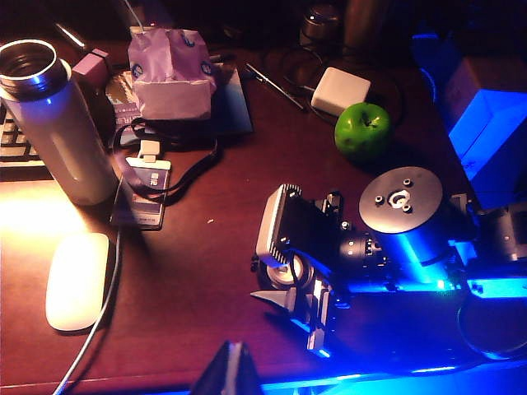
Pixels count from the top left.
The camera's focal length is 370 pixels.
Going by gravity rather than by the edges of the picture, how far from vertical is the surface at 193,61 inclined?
50°
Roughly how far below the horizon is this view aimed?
57°
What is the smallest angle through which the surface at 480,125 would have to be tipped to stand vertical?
2°
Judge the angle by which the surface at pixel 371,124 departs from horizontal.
9°
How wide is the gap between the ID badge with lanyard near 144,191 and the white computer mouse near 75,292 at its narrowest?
0.8 inches
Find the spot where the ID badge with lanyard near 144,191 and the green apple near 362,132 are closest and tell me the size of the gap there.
6.6 inches
